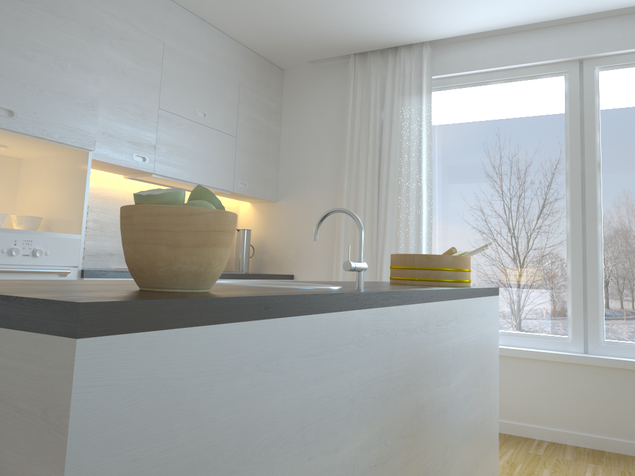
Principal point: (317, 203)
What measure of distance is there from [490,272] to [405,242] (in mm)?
615

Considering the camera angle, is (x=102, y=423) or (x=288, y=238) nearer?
(x=102, y=423)

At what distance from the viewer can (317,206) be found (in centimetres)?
443

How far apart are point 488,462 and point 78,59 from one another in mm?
2690

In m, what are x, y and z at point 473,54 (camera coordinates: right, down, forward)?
(1.13, -1.08, 3.96)

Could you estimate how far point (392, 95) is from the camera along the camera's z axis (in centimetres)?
418

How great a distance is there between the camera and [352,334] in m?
1.22

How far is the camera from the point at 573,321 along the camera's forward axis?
3487 millimetres

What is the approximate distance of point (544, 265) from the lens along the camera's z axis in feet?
11.9

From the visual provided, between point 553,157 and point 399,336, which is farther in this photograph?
point 553,157

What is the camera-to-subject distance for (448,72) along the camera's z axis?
403 cm

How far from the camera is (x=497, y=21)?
3.68 metres

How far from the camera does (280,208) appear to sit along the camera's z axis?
181 inches

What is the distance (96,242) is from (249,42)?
6.11 feet

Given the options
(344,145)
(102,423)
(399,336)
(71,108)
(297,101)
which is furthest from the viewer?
(297,101)

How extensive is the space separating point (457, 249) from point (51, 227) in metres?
2.63

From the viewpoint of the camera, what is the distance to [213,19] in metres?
3.83

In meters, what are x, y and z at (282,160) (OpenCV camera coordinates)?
(-0.30, -0.37, 4.65)

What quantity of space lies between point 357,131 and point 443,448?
2821 millimetres

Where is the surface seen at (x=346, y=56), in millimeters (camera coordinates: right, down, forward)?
(239, -1193, 4462)

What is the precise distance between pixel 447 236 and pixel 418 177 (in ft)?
1.56

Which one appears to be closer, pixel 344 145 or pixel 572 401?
pixel 572 401

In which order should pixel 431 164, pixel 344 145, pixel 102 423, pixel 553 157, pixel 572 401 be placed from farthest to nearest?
pixel 344 145, pixel 431 164, pixel 553 157, pixel 572 401, pixel 102 423
